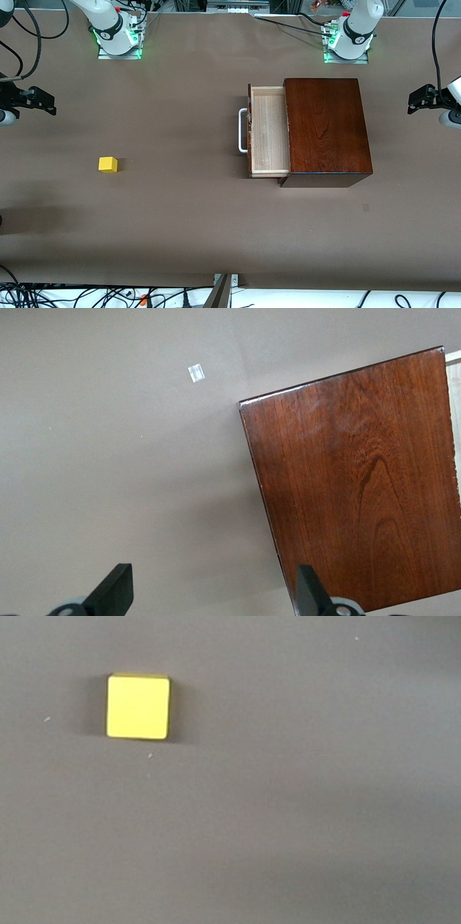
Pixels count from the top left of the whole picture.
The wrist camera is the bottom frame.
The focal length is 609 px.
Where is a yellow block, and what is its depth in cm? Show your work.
Location: (137, 706)
Endpoints: (138, 674), (138, 739)
Size in pixels = 739 - 674 = 65 px
True size ≈ 5.3 cm
Depth = focal length × true size / size in pixels = 609 × 5.3 / 65 = 49.7 cm
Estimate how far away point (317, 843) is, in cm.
57.4
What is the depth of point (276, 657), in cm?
54.2
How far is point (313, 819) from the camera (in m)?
0.570
